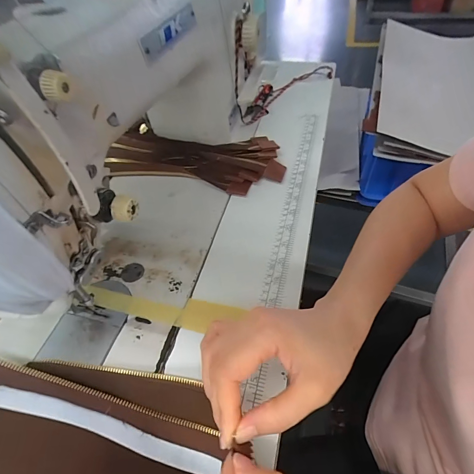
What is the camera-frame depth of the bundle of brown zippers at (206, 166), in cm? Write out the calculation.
Edges: (104, 160), (285, 168)
True size across the view ≈ 25.5 cm
Size in the image = √((285 - 104)² + (168 - 160)²) = 181 px
Focal length ≈ 300 px
Distance from the camera = focal length · true size / size in the image = 300 · 25.5 / 181 = 42.3 cm
